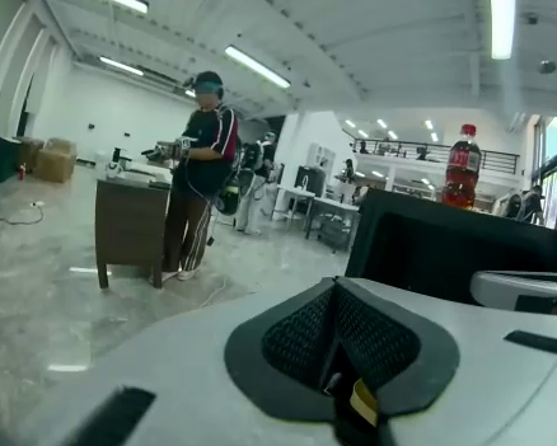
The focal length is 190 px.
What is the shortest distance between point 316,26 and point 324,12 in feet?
0.89

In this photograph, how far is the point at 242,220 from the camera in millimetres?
3050

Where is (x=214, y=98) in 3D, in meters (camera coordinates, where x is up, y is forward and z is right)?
(0.862, 1.218, -0.506)

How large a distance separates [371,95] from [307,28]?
5.367 ft

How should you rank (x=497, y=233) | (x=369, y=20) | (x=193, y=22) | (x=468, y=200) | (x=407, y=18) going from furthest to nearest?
1. (x=193, y=22)
2. (x=369, y=20)
3. (x=407, y=18)
4. (x=468, y=200)
5. (x=497, y=233)

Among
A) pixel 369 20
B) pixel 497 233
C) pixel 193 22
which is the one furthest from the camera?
pixel 193 22

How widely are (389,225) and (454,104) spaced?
2967 mm

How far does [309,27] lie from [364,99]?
1.63 metres

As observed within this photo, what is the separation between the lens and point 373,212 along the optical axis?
288mm

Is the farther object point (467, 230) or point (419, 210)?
point (419, 210)

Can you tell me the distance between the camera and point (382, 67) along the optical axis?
6.042 feet

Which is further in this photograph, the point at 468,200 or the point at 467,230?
the point at 468,200

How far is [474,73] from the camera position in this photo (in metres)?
0.94

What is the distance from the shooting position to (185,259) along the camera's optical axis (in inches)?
63.96

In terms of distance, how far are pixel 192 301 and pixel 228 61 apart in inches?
148.66

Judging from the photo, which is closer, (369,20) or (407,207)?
(407,207)

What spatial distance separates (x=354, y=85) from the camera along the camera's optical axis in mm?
2445

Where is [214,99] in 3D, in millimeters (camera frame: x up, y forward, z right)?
(855, 1224, -506)

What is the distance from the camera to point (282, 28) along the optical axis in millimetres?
1564

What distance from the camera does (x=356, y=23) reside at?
124.7cm

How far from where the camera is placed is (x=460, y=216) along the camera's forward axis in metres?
0.18

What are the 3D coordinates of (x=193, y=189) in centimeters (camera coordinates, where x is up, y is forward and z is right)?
(21.8, 137.2, -61.1)

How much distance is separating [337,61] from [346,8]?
1.02 m
